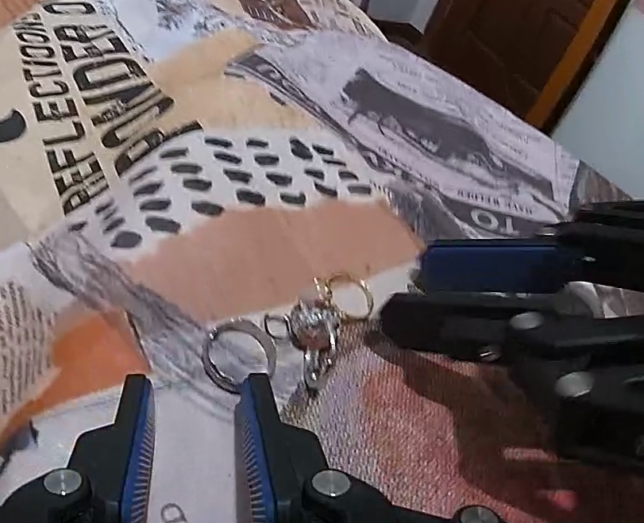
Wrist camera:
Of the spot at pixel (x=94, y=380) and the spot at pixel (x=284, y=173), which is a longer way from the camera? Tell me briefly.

The spot at pixel (x=284, y=173), by depth.

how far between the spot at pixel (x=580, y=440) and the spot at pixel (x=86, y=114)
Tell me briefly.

Looks like 26 centimeters.

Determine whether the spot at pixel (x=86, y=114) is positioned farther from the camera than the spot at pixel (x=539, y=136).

No.

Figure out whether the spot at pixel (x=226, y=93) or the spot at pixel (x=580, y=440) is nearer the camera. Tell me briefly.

The spot at pixel (x=580, y=440) is nearer.

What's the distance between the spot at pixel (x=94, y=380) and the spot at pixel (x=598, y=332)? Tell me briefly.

~13 centimeters

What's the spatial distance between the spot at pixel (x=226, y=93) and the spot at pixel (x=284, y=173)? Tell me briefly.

roughly 6 centimeters

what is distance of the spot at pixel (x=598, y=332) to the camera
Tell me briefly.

About 10 centimeters.

